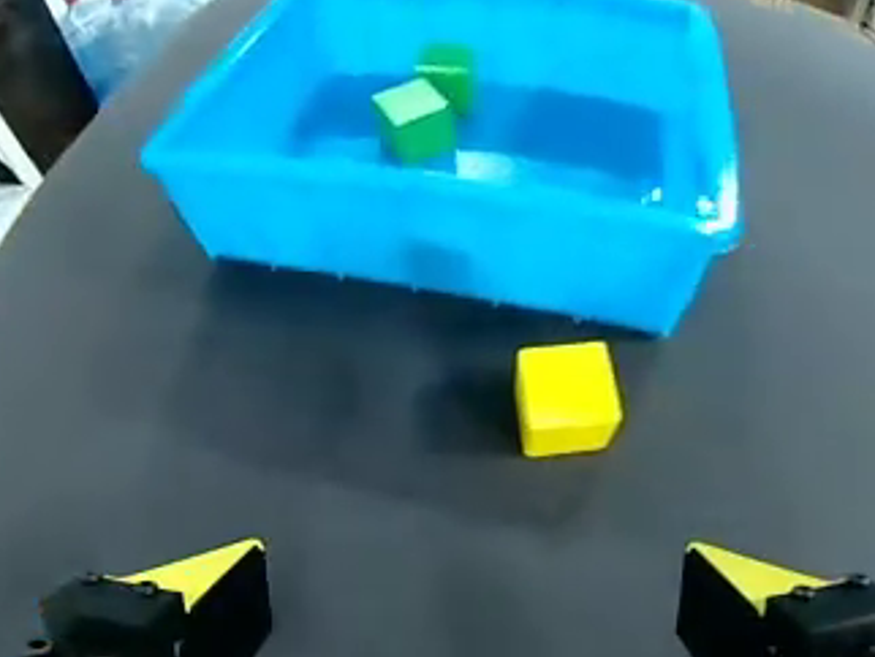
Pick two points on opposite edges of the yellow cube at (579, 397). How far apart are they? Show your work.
Physical size ~ 3.4 cm
Edges: (517, 404), (617, 393)
Apparent size = sqrt((617 - 517)**2 + (404 - 393)**2) = 101 px
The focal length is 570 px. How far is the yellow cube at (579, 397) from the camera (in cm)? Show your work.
Distance = focal length * physical size / apparent size = 570 * 3.4 / 101 = 19.2 cm
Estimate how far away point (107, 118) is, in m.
0.335
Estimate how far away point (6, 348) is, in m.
0.239
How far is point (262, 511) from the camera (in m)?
0.199
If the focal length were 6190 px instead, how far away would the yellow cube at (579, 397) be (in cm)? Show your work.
Distance = focal length * physical size / apparent size = 6190 * 3.4 / 101 = 208.4 cm
